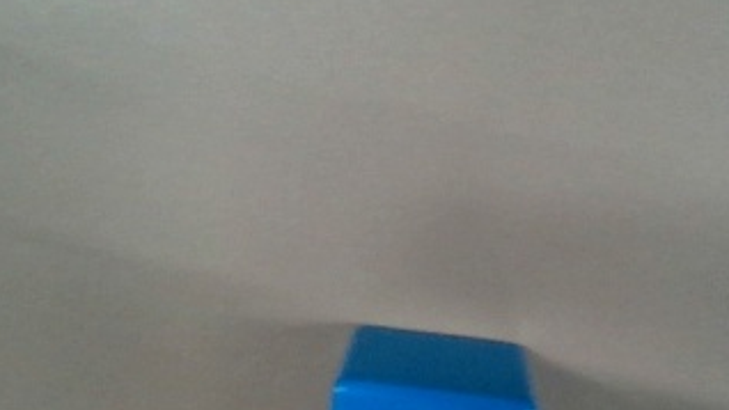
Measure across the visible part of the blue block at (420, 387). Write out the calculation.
Real size: about 5.0 cm
Edges: (337, 373), (538, 409)
Size in the image = sqrt((538 - 337)^2 + (409 - 373)^2) = 204 px
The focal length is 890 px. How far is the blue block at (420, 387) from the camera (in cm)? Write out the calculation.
Depth = focal length * real size / size in the image = 890 * 5.0 / 204 = 21.8 cm
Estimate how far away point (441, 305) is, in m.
0.254
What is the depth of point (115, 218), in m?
0.252
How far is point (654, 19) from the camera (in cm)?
23.1
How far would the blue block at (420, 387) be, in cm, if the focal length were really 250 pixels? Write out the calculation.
Depth = focal length * real size / size in the image = 250 * 5.0 / 204 = 6.1 cm
